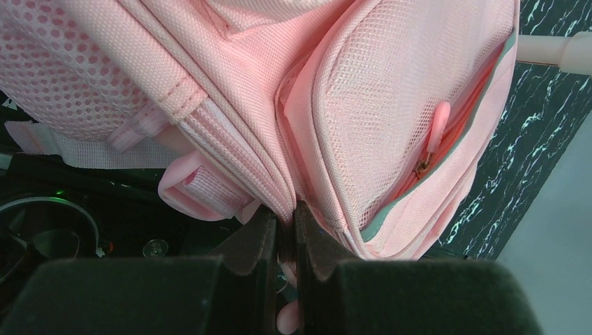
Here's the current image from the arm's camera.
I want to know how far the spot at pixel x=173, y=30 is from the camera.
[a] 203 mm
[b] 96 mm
[b]
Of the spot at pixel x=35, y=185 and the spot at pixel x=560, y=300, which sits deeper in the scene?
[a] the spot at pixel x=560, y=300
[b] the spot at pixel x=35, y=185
[a]
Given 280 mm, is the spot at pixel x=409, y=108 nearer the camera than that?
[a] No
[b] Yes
[b]
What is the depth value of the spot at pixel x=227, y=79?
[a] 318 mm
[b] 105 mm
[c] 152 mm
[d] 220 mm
[b]
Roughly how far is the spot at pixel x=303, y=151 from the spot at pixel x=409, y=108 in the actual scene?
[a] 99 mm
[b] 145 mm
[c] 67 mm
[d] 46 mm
[c]
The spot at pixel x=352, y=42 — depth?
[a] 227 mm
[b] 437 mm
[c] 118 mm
[c]
